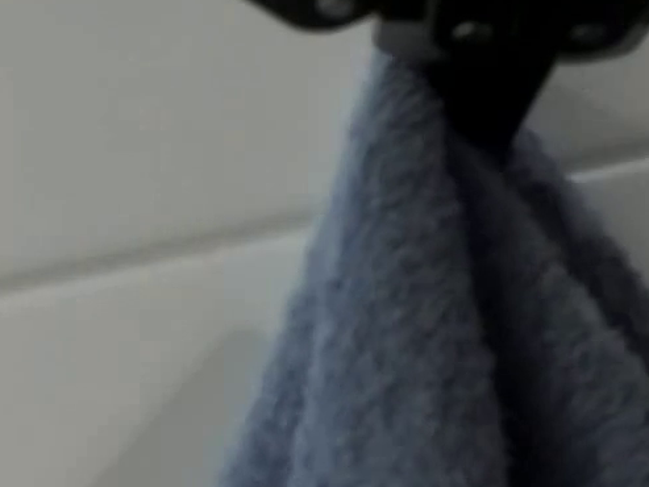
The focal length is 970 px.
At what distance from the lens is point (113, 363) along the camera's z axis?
177 millimetres

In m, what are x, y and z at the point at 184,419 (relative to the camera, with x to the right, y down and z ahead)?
(-0.025, 0.032, 0.176)

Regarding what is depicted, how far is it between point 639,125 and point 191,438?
0.10 m

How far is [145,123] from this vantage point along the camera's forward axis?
18.3cm

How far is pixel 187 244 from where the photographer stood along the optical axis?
0.18m

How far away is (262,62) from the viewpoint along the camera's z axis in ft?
0.61

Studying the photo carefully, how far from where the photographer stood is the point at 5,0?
7.33 inches

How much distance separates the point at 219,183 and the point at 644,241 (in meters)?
0.08

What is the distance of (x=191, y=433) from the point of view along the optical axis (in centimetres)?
17.6

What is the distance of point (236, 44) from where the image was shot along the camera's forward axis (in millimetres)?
185

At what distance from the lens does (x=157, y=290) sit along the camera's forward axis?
179 millimetres

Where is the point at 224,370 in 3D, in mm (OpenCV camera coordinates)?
(-18, 23, 177)

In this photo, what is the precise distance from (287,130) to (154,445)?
63mm
